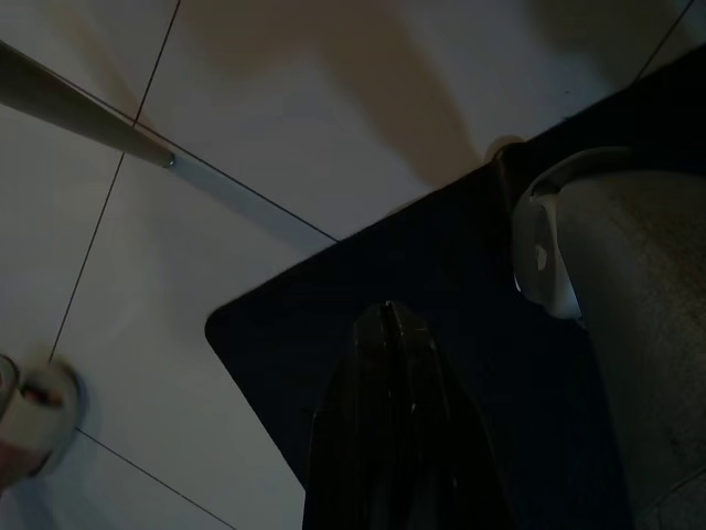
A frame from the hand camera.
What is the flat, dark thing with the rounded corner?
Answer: A dark mat
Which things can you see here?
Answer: A dark mat, a tiled floor, a pale pole-like leg, part of a foot in footwear, a grey bulky object with a light plastic part, and a dark gripper.
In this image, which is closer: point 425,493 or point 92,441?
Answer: That would be point 425,493.
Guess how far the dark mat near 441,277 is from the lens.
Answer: Close to 60.3 centimetres.
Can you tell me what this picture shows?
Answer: It is a dim view looking down past a dark gripper at a dark mat on a pale tiled floor, with a bulky grey object on the right and someone's foot at the left edge.
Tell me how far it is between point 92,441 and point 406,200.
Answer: It's about 69.3 centimetres.
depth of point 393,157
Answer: About 58.4 centimetres from the camera.
